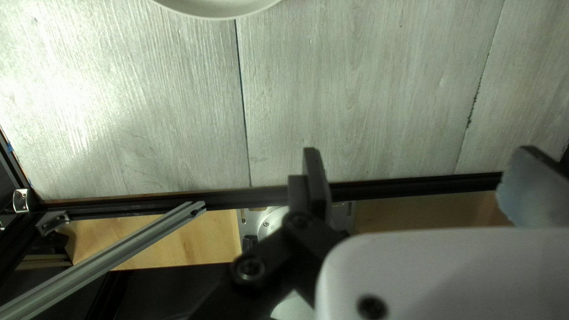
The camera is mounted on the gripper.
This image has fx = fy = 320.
how far is it point (28, 204) to point (409, 16)
Use cm. Tell me briefly. -> Just about 57.1 cm.
I need the actual distance from point (179, 85) to point (397, 276), not the on-screen one. Use cm. Tell me briefly. -> Around 37.4 cm, point to point.
Given 90 cm, is point (409, 16) nearer the camera than that? -> Yes
Estimate how far from the lens point (28, 204) is. Use cm. Tell me briefly. -> Roughly 46.2 cm from the viewpoint.
Find which of point (397, 276) and point (132, 237) lies farther from the camera. Answer in a sentence. -> Point (132, 237) is the more distant one.
Report the depth value at point (418, 28). Use cm. Answer in a sentence. -> The camera is 37.4 cm from point (418, 28).
Range to point (179, 85), in cm? Tell me briefly. -> Roughly 39.4 cm from the viewpoint.
How far is point (312, 246) from where the picture was taken, in cm? Answer in a sentence. -> Point (312, 246) sits about 9.9 cm away.
